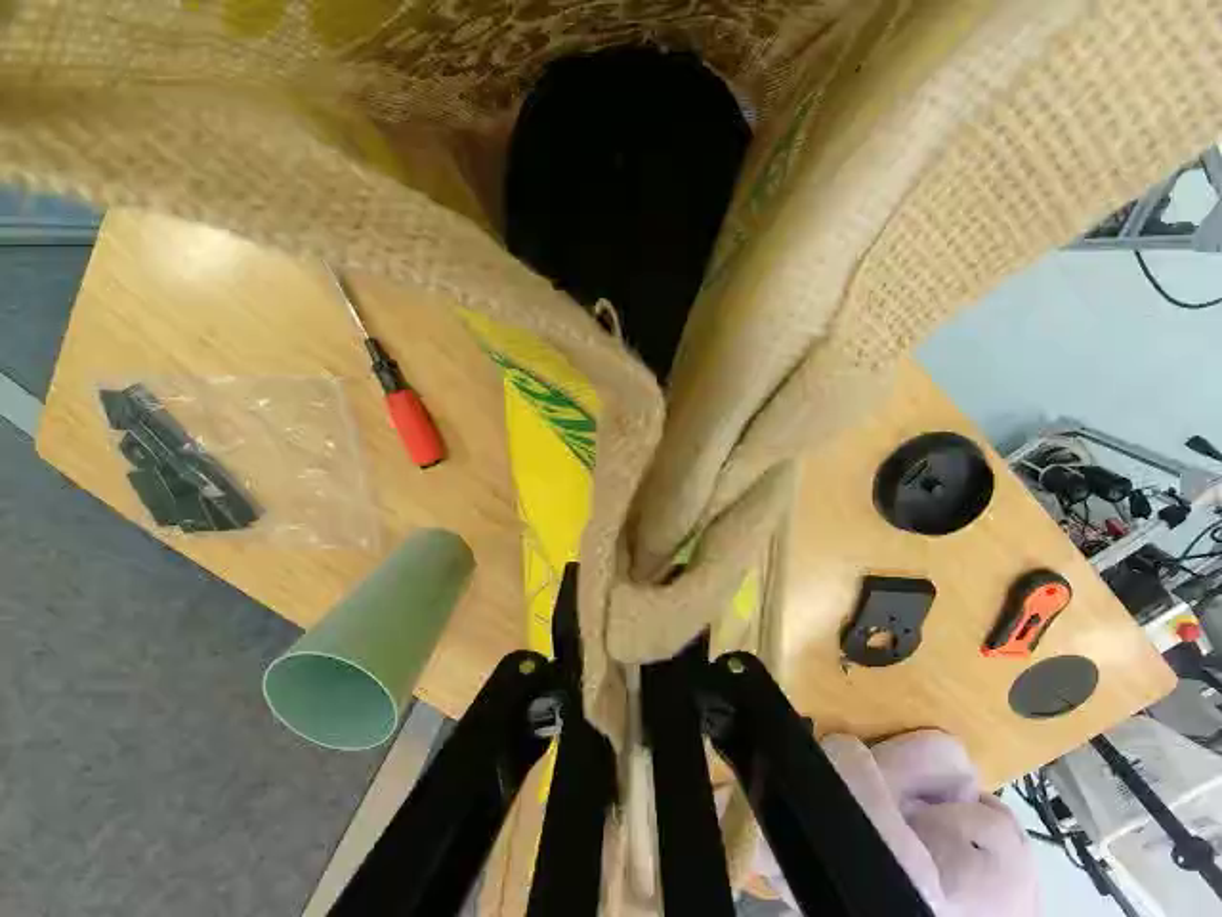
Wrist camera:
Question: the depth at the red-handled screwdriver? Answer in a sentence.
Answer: Its depth is about 0.380m.

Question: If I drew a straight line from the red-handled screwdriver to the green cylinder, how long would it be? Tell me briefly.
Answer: Approximately 0.165m.

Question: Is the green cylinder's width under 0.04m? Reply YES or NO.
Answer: NO

